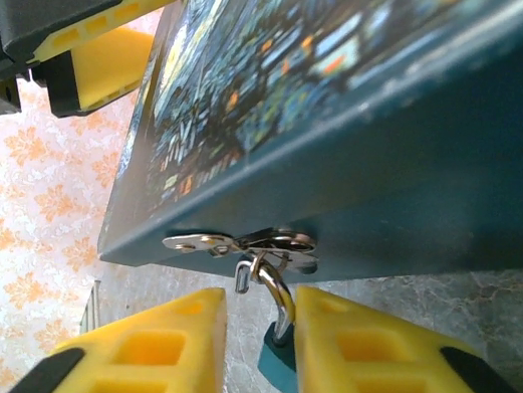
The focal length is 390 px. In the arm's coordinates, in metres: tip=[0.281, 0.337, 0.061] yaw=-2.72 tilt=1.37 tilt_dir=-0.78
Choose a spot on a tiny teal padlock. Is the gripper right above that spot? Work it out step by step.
Tiny teal padlock: at (280, 366)
Where the gripper would land: (260, 305)
Gap right in the picture ~ -0.008 m (as if seen from straight overhead; perspective puts the point's pixel right of the landing spot)
Gap up in the picture ~ -0.011 m
Picture right, in the arm's axes = (cos(yaw), sin(yaw)) = (cos(-2.72), sin(-2.72)) = (-0.912, -0.409)
Picture up, in the arm's axes = (-sin(yaw), cos(yaw)) = (0.409, -0.912)
Move = gap right * picture right + gap up * picture up = -0.008 * (-0.912, -0.409) + (-0.011) * (0.409, -0.912) = (0.003, 0.013) m
New position = tip + move = (0.281, 0.337) + (0.003, 0.013) = (0.284, 0.350) m
Distance to move = sqrt(0.003**2 + 0.013**2) = 0.013 m
Lined up (within 0.02 m)? 0.013 < 0.02, so yes
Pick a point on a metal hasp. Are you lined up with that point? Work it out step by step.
Metal hasp: at (236, 243)
Where the gripper would land: (260, 305)
Gap right in the picture ~ 0.015 m (as if seen from straight overhead; perspective puts the point's pixel left of the landing spot)
Gap up in the picture ~ 0.005 m
Picture right, in the arm's axes = (cos(yaw), sin(yaw)) = (cos(-2.72), sin(-2.72)) = (-0.912, -0.409)
Picture up, in the arm's axes = (-sin(yaw), cos(yaw)) = (0.409, -0.912)
Move = gap right * picture right + gap up * picture up = 0.015 * (-0.912, -0.409) + 0.005 * (0.409, -0.912) = (-0.012, -0.011) m
New position = tip + move = (0.281, 0.337) + (-0.012, -0.011) = (0.269, 0.326) m
Distance to move = sqrt((-0.012)**2 + (-0.011)**2) = 0.016 m
Lined up (within 0.02 m)? 0.016 < 0.02, so yes
